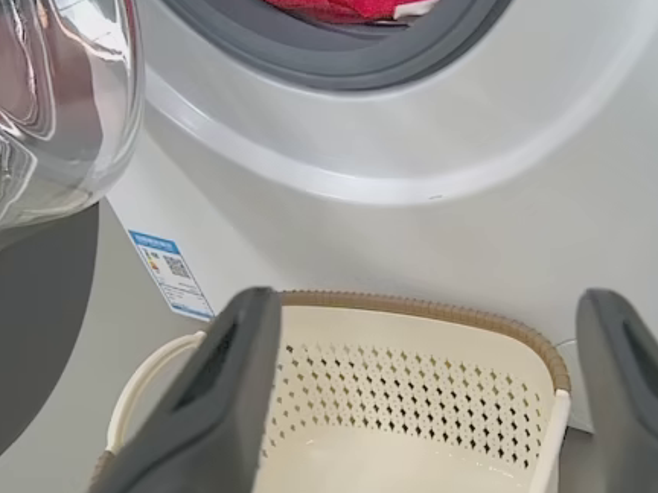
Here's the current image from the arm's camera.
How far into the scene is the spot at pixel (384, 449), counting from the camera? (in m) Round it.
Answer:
0.60
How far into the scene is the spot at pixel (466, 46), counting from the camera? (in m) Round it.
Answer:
0.41
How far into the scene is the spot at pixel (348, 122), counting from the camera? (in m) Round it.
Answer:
0.50
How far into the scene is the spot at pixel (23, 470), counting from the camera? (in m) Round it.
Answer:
0.70
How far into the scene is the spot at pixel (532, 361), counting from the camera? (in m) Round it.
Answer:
0.48
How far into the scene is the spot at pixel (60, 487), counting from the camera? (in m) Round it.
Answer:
0.67
